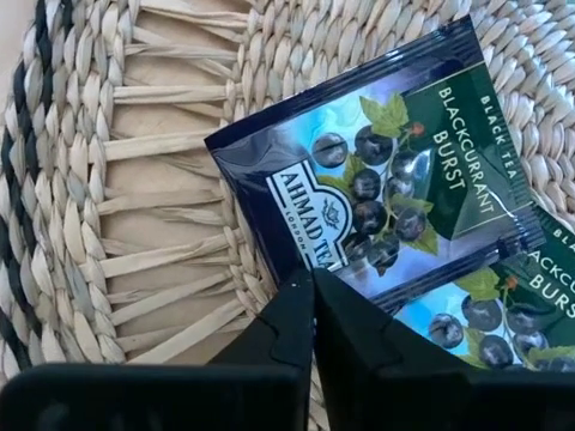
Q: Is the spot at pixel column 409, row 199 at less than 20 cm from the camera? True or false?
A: true
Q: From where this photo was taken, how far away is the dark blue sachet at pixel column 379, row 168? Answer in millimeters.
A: approximately 104 mm
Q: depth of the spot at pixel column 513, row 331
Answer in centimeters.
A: approximately 11 cm
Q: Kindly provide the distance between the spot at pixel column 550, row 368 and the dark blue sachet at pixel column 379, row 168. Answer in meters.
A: approximately 0.07 m
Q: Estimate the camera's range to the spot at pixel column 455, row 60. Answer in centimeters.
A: approximately 10 cm
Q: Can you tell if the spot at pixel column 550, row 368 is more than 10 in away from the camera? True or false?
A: false
